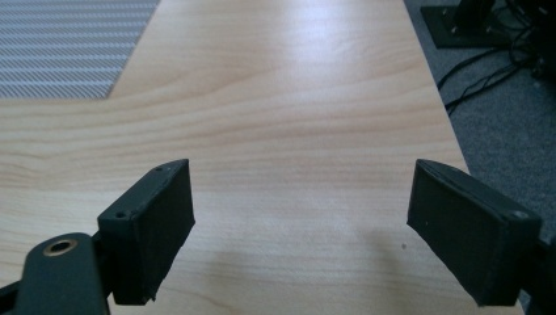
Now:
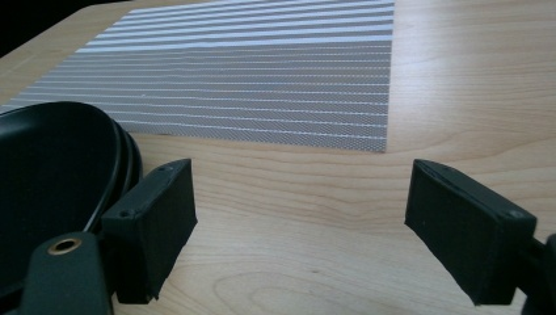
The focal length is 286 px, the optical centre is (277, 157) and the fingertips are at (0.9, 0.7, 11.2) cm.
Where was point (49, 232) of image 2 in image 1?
out of view
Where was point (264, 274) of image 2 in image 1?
out of view
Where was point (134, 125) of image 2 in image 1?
out of view
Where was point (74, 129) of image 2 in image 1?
out of view
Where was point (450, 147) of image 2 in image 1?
[175, 87]
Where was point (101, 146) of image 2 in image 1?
out of view
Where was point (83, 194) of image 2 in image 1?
out of view
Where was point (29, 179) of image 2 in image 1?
out of view
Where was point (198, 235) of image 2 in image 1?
out of view
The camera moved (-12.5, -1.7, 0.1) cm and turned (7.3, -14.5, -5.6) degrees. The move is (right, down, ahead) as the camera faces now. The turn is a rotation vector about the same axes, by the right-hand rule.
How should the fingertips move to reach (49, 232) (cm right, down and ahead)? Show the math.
Same point in image 1: out of view, so can't triangulate
Depth ≈ 18.1 cm
Right of the camera ≈ -14.6 cm
Down from the camera ≈ 4.9 cm
Offset = (right, down, depth) − fingertips = (-14.6, 4.9, 18.1) − (0.9, 0.7, 11.2) = (-15.5, 4.2, 6.9) cm
Is that point where the fingertips would close? no
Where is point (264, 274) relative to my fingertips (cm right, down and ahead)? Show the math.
Same point in image 1: out of view, so can't triangulate
Depth ≈ 15.3 cm
Right of the camera = (x − centre x) × depth ÷ focal length = (264 − 277) × 15.3 ÷ 286 = -0.7 cm
Down from the camera = (y − centre y) × depth ÷ focal length = (274 − 157) × 15.3 ÷ 286 = 6.3 cm
Offset = (right, down, depth) − fingertips = (-0.7, 6.3, 15.3) − (0.9, 0.7, 11.2) = (-1.6, 5.6, 4.1) cm
Is that point where the fingertips would close? no
